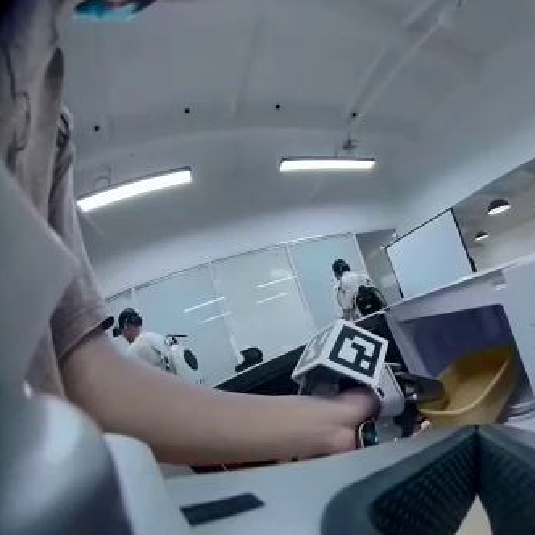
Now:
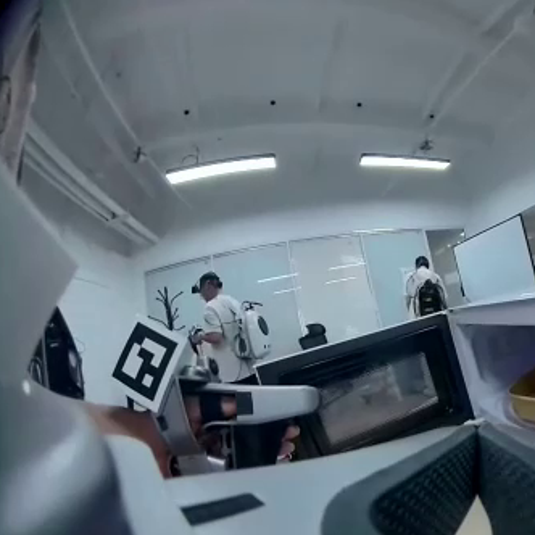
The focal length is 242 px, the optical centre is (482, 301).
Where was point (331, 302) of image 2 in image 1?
[263, 323]
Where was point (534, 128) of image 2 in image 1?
[459, 122]
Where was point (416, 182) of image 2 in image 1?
[342, 185]
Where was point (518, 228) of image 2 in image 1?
[450, 222]
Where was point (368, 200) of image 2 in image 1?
[291, 208]
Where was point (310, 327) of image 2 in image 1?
[245, 353]
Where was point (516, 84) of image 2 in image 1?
[440, 78]
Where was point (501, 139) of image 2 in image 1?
[427, 134]
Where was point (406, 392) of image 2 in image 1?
hidden
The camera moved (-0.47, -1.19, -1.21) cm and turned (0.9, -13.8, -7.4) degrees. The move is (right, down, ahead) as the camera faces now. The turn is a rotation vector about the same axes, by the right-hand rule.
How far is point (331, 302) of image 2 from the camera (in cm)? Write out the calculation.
Same point in image 1: (263, 323)
Lens distortion: too large to triangulate
Depth ≈ 313.7 cm
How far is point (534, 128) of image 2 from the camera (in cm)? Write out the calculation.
Same point in image 1: (459, 122)
Lens distortion: too large to triangulate
Depth ≈ 299.3 cm
